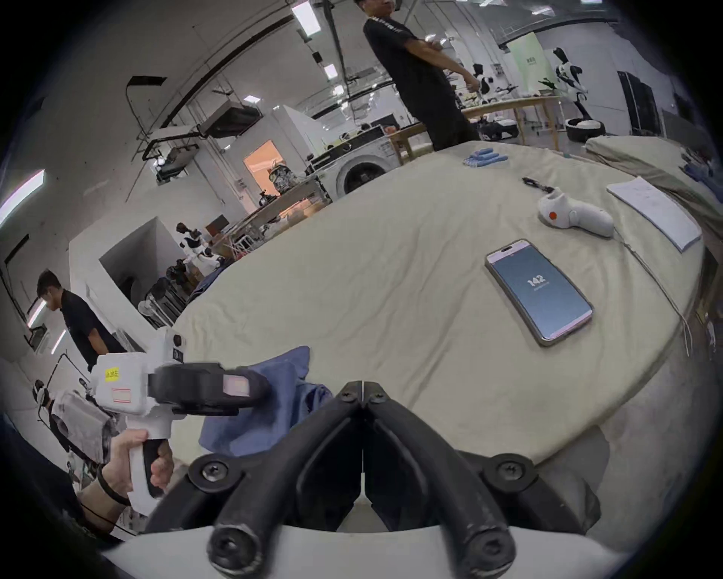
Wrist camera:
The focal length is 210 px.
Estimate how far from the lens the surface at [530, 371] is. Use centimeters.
14.5 centimeters
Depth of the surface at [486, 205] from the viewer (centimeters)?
36.1 centimeters
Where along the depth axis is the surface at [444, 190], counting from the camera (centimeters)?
50.6 centimeters
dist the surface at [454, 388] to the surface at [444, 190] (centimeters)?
50.3 centimeters
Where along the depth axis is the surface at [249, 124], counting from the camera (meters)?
4.416 meters
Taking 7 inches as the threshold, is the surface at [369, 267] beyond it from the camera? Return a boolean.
true
